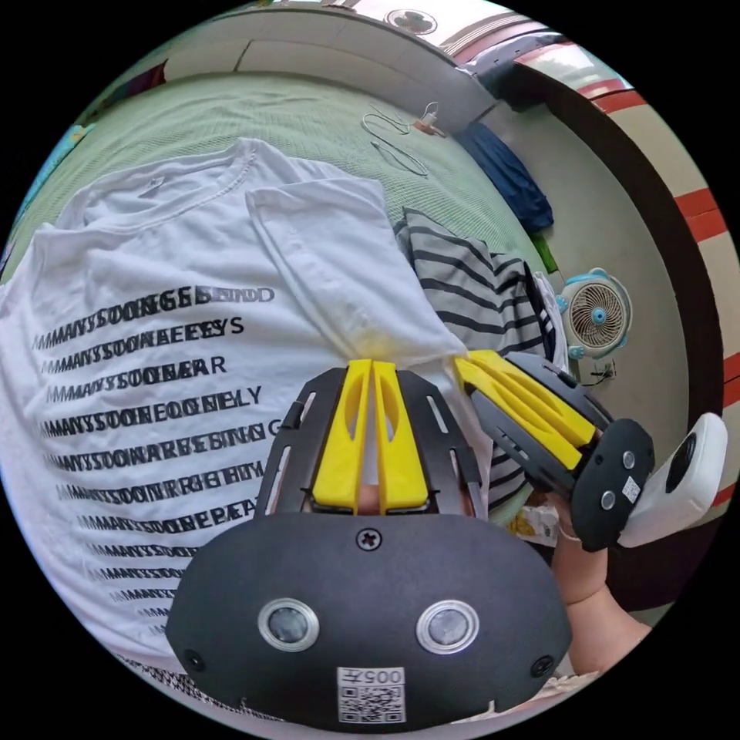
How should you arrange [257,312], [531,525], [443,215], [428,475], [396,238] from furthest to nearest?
[531,525] → [443,215] → [396,238] → [257,312] → [428,475]

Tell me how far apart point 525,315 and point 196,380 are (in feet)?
1.482

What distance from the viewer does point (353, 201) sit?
8.28 inches

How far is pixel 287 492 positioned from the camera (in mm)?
61

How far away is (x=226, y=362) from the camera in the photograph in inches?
5.82

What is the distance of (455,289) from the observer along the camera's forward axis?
246mm

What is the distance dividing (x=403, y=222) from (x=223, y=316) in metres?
0.238

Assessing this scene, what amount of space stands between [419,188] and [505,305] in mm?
291

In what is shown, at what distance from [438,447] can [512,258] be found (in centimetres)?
41.3

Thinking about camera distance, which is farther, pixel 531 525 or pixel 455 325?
pixel 531 525

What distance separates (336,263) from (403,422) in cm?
17.4

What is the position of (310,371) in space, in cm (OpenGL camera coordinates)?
(-5.4, 0.2, -18.1)

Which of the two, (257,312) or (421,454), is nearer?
(421,454)

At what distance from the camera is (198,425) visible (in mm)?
130

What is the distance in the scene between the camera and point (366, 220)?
21.6 centimetres

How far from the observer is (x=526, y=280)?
321mm

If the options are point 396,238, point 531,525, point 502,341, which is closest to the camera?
point 396,238

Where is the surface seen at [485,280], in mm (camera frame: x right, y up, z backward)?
(175, 147, -296)

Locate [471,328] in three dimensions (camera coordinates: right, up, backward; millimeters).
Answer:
(127, 59, -261)

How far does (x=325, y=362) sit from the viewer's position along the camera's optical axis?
0.187 m

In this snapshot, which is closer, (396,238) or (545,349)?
(396,238)

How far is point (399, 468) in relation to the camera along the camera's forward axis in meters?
0.071

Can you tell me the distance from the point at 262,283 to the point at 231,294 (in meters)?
0.029
